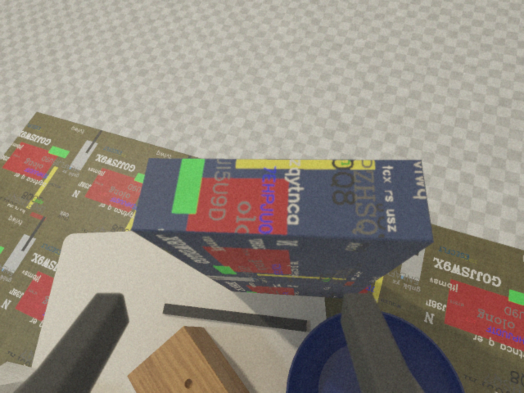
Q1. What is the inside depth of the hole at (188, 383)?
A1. 0.005 m

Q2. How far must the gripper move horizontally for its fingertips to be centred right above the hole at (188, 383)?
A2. 0.100 m

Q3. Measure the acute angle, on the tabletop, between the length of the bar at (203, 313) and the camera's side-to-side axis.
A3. 7 deg

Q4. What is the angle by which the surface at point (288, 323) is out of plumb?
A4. 90 deg

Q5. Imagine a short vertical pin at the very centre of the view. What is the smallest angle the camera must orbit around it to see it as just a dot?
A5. 24 deg

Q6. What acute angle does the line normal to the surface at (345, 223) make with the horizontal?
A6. 90 deg

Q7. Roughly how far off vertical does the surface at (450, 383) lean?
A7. 30 deg

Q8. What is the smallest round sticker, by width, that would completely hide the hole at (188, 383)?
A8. 0.008 m

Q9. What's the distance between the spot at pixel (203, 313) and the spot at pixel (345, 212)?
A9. 0.290 m

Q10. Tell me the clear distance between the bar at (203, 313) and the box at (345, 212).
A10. 0.023 m

